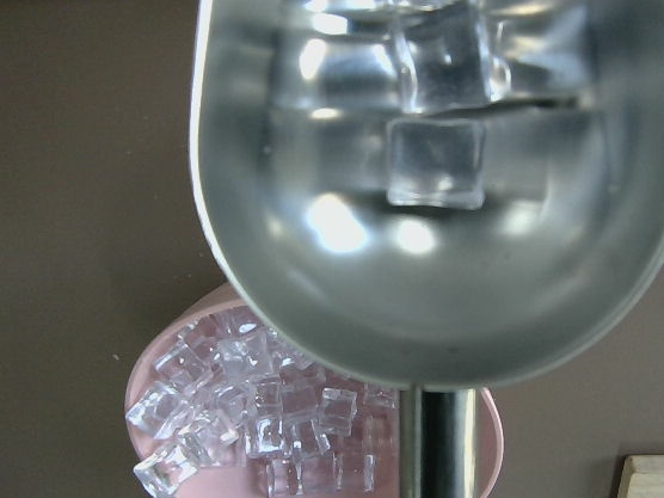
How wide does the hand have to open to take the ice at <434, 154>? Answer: 2.1 cm
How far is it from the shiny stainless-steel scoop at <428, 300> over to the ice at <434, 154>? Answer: 3.3 cm
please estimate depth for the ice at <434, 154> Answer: 12.4 cm
